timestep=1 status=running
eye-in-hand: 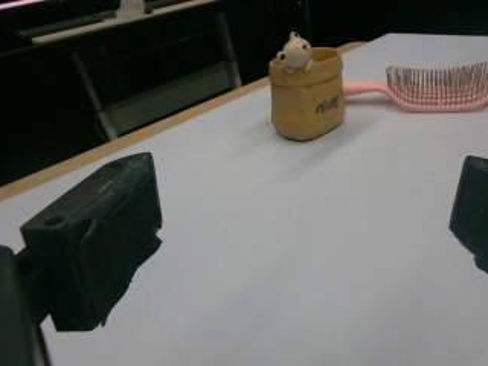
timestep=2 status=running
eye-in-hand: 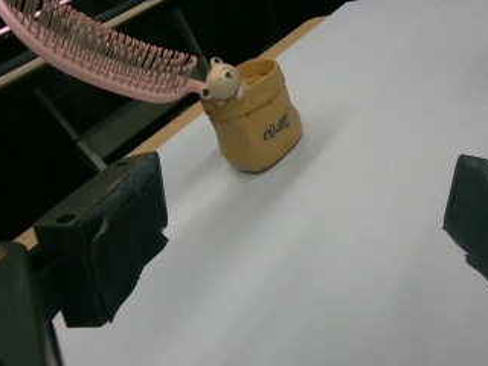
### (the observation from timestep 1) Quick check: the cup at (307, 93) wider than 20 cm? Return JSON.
{"answer": false}

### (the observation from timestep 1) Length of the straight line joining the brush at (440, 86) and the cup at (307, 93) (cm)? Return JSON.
{"answer_cm": 16}

